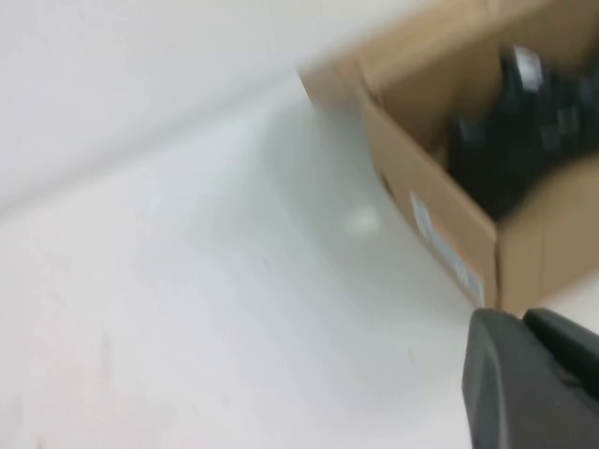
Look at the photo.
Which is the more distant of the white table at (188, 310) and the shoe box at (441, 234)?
the white table

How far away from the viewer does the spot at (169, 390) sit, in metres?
0.543m

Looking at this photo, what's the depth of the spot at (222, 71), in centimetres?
75.2cm

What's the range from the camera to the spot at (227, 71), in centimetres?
75.4cm

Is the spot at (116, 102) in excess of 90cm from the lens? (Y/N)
N

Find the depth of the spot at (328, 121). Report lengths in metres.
0.725m

